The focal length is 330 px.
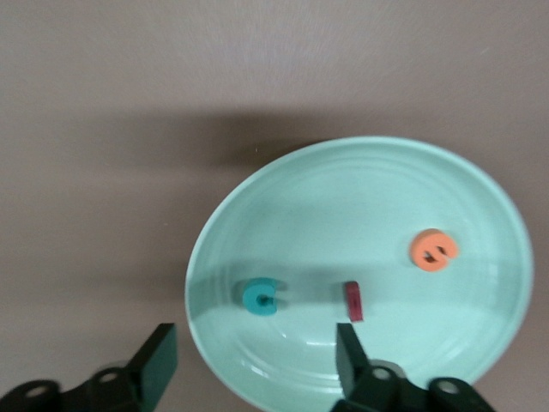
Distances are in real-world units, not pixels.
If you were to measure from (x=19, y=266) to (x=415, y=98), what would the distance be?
10.32 inches

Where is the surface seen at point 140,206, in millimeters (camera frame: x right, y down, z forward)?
(-82, -2, 199)

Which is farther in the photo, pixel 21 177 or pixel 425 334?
pixel 425 334

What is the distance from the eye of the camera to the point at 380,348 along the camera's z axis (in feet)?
0.75

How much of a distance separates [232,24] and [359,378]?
16.6cm

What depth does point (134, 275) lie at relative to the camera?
216mm

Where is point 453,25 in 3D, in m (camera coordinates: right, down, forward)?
(0.089, -0.093, 0.166)

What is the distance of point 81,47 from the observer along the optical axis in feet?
0.55

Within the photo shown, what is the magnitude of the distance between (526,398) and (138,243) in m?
0.31

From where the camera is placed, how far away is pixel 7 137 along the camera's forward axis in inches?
7.25

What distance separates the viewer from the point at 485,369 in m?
0.21

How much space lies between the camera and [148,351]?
0.13 meters

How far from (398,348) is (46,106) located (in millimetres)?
262

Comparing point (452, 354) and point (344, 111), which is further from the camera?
point (452, 354)

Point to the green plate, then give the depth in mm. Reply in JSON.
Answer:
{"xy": [257, 206], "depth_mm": 186}

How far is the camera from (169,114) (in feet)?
0.59

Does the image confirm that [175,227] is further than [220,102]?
Yes

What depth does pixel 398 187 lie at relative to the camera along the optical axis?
18.8 centimetres
